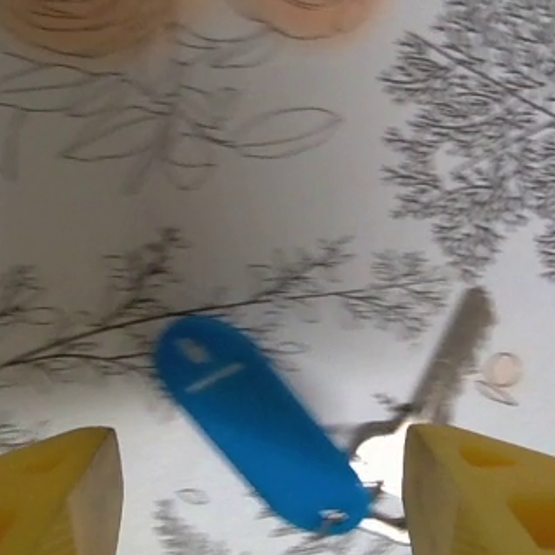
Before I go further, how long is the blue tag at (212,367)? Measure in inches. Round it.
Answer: 2in or so.
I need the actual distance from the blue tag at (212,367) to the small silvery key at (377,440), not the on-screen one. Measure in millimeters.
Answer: Roughly 42mm in a straight line.
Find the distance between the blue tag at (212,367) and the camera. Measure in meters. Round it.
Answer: 0.12m.
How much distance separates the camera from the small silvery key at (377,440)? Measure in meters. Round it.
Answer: The depth is 0.14m.
